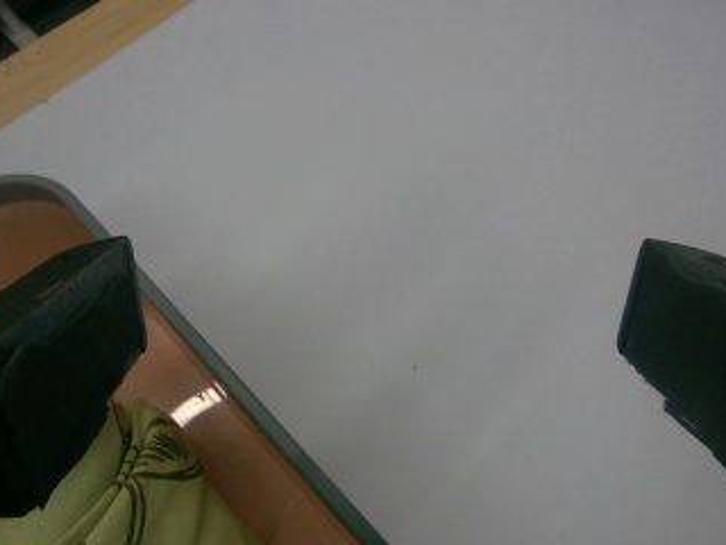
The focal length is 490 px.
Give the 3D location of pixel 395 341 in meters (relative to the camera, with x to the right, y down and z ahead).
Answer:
(0.016, 0.034, 0.243)

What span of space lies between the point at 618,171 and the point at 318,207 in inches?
6.98

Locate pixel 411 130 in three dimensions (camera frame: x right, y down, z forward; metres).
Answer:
(0.031, -0.092, 0.319)

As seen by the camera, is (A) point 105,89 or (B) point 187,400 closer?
(B) point 187,400

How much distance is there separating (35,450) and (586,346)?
9.12 inches

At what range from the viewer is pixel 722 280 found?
0.235 ft

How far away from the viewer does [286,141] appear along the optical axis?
0.318m

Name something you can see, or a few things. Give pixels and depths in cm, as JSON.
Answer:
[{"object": "yellow-green cloth", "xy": [132, 491], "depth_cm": 15.3}]

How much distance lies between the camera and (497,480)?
20.9 centimetres

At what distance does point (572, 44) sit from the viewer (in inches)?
14.01

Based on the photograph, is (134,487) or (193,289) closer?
(134,487)

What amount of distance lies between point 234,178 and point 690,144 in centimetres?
27.8

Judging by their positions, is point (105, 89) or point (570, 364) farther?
point (105, 89)

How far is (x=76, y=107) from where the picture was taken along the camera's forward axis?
1.141 ft

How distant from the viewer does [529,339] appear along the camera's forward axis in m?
0.241

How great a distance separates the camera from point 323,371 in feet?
0.776

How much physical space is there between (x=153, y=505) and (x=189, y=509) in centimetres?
1.3

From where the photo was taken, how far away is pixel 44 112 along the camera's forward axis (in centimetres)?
34.7
